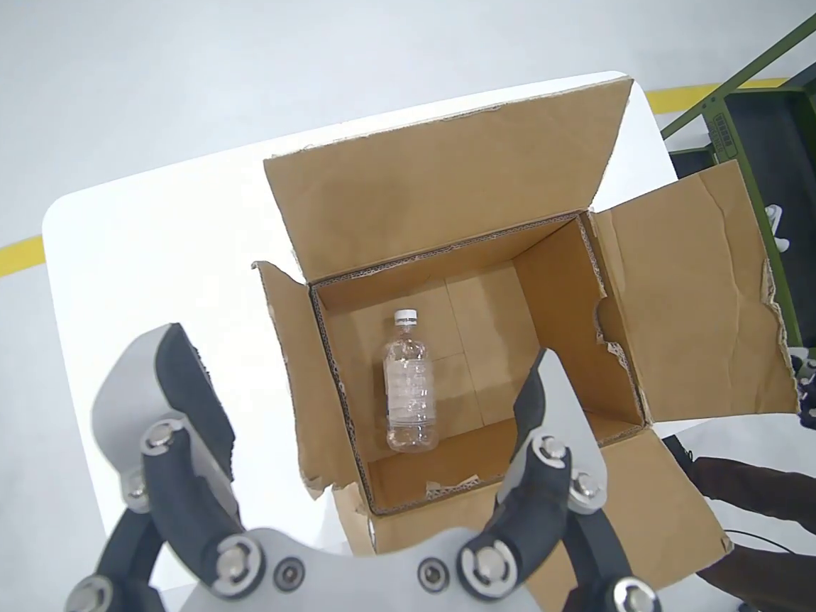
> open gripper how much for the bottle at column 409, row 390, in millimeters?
I'd estimate 63 millimeters.
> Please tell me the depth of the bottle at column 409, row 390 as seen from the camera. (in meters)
Around 0.431 meters.
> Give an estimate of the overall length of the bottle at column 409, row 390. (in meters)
0.184 meters.
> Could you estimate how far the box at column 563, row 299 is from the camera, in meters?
Depth: 0.422 meters.
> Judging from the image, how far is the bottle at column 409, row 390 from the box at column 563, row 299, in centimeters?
22.4 centimeters or so.
